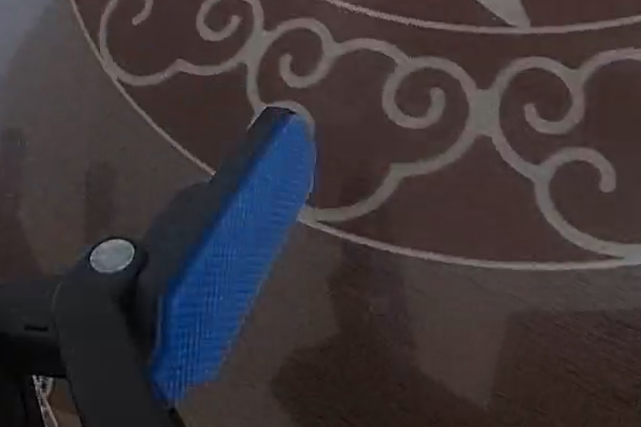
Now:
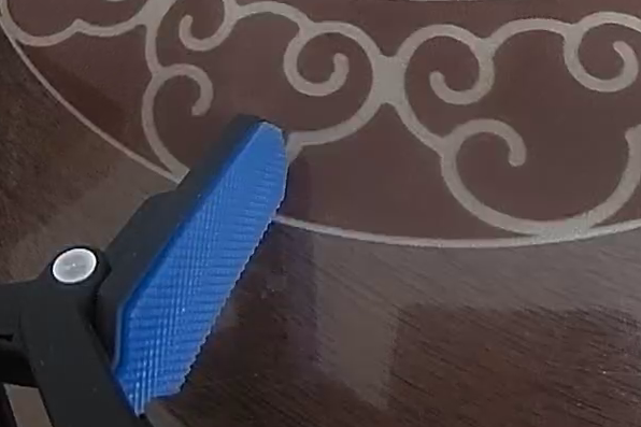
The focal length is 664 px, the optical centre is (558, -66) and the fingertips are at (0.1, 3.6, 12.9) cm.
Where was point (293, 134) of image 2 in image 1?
[393, 166]
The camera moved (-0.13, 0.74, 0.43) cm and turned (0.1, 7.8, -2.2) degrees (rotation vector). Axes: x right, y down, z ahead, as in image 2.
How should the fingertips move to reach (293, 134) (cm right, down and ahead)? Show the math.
Same point in image 1: (393, 166)
Lens distortion: large, but it mostly cancels out here
With the camera's turn undone = (393, 166) rotated by (-0.1, -7.8, 2.2) degrees = (283, 169)
Shift in y = 169 − 134 = 35 px
Pixels from centre = 169 − (-66) = 235 px
Depth = (focal length × move down − pixels from centre × move ahead) ÷ shift = (664 × 0.74 − 235 × 0.43) ÷ 35 = (491.36 − 101.05) ÷ 35 = 390.31 ÷ 35 = 11.2 cm
Right of the camera ≈ -4.9 cm
Down from the camera ≈ 3.7 cm
Offset = (right, down, depth) − fingertips = (-4.9, 3.7, 11.2) − (0.1, 3.6, 12.9) = (-5.0, 0.1, -1.7) cm
Between the fingers? maybe
